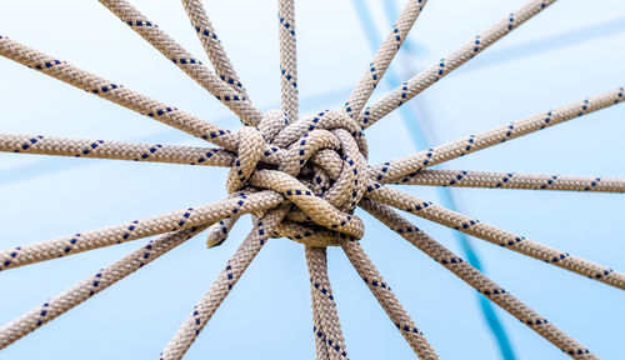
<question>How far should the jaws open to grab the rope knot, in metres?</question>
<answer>About 0.090m.</answer>
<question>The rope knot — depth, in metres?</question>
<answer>Roughly 0.449m from the viewpoint.</answer>
